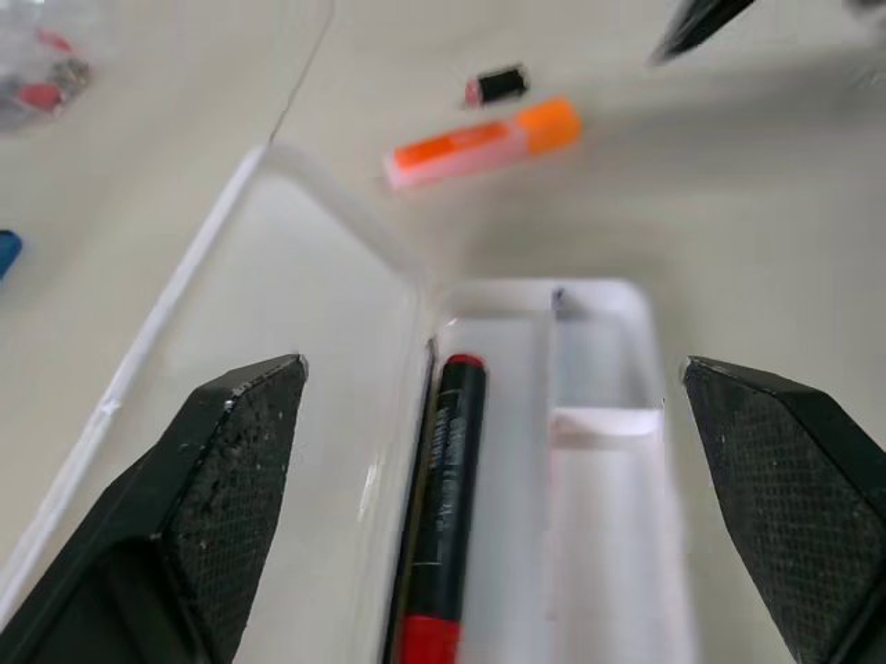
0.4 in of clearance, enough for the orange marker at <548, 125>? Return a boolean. false
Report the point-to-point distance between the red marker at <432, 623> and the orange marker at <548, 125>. The straight-line distance between the red marker at <432, 623> and the orange marker at <548, 125> is 10.0 in.
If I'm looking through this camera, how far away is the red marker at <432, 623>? The camera is separated from the red marker at <432, 623> by 6.1 in.
